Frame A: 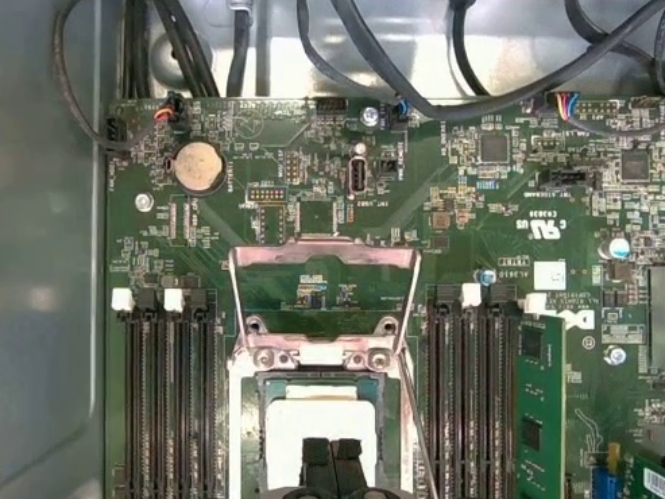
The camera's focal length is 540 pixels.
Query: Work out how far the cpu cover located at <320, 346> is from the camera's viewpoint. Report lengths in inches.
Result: 8.2
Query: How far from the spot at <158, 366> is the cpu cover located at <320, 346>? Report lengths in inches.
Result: 2.7
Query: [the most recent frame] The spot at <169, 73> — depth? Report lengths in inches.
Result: 9.4
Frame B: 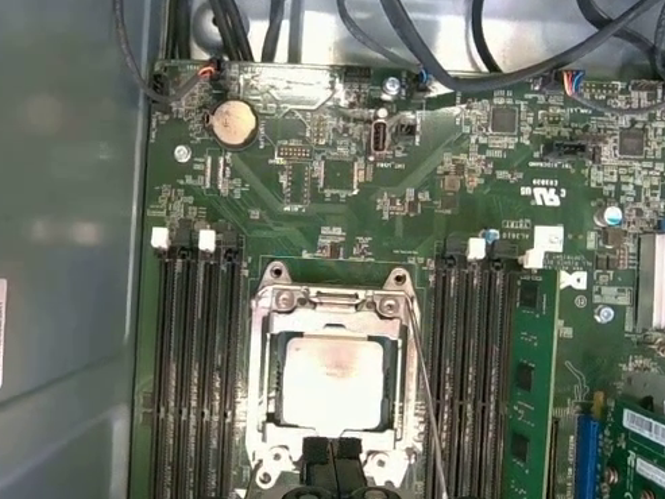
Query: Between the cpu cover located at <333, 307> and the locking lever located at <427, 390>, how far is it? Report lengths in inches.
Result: 2.2
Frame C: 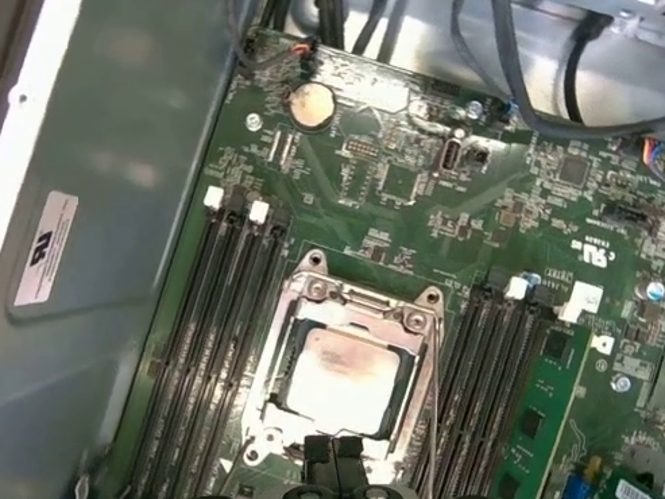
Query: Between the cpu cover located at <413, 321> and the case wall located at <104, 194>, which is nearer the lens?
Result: case wall
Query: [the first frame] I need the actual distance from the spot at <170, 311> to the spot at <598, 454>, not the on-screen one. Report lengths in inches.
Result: 7.2
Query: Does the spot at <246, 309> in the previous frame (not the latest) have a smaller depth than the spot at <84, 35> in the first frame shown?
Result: no
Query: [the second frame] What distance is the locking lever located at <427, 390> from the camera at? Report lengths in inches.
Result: 9.5
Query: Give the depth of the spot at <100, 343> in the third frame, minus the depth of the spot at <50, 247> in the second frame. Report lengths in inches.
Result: 1.2
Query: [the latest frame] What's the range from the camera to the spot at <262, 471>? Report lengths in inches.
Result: 9.5
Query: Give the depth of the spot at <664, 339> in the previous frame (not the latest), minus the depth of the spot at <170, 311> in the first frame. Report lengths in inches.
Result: 1.4
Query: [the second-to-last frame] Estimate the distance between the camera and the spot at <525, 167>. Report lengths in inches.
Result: 9.7
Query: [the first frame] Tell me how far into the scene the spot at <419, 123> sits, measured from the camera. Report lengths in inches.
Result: 8.9
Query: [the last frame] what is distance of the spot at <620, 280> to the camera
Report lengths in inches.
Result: 9.8
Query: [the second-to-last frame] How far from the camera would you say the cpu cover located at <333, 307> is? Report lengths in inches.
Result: 9.3
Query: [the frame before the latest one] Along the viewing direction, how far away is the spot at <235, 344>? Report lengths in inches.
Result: 9.4
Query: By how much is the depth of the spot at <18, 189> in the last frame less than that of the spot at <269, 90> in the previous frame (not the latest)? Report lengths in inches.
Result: 5.9
